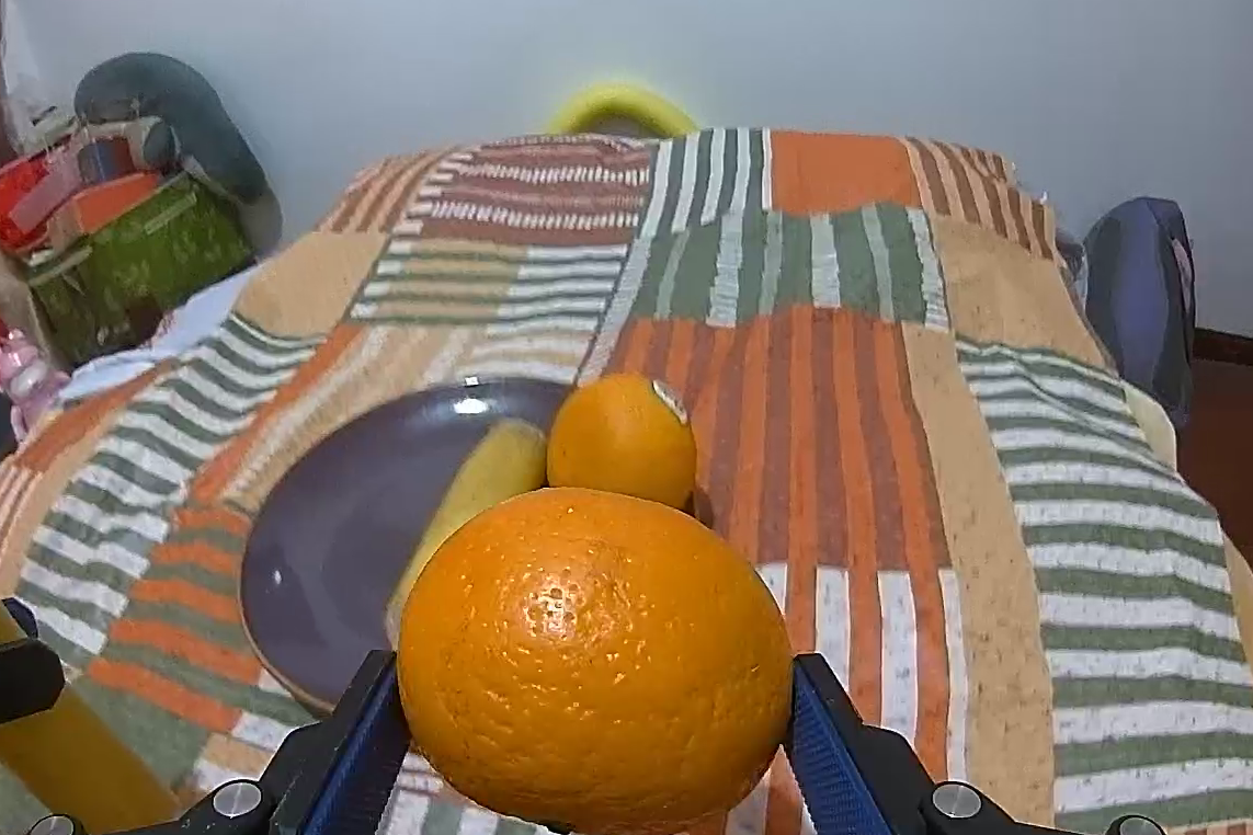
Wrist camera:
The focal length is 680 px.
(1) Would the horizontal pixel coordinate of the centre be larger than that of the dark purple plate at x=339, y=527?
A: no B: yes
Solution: B
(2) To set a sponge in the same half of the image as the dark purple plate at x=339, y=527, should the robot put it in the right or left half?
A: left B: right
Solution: A
